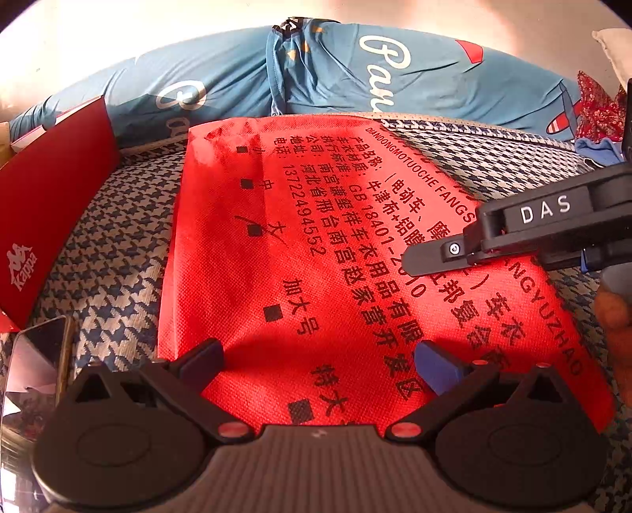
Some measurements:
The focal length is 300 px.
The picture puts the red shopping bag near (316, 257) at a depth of 8 in.
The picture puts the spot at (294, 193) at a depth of 9 in.
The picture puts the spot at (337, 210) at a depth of 9 in.
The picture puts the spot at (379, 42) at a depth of 14 in.
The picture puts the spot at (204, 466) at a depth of 2 in.
